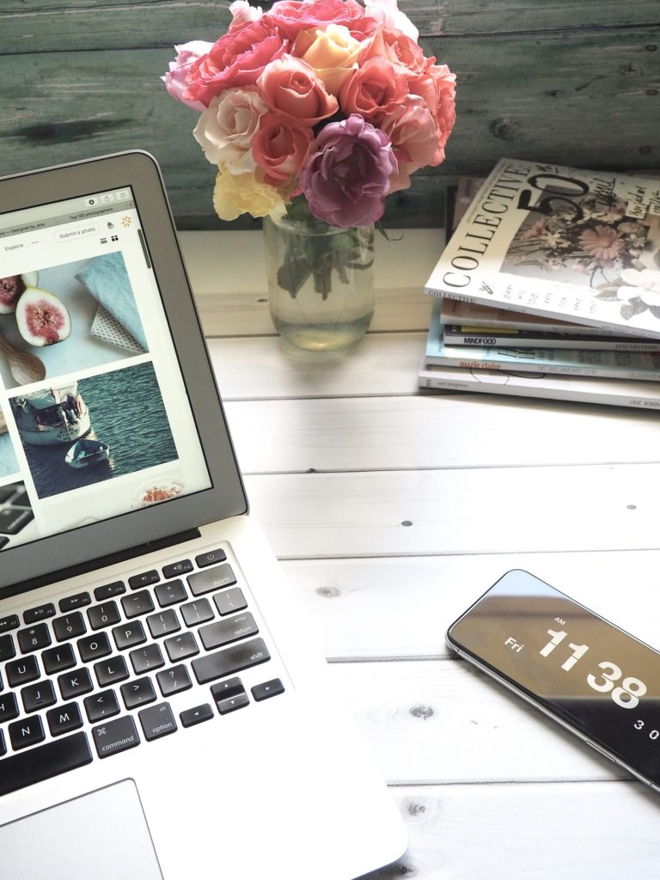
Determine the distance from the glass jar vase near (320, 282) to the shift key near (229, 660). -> 33.4 cm
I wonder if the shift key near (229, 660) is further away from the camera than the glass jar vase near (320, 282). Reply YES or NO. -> NO
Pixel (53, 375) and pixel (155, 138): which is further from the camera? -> pixel (155, 138)
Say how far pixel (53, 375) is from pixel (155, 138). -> 42.0 cm
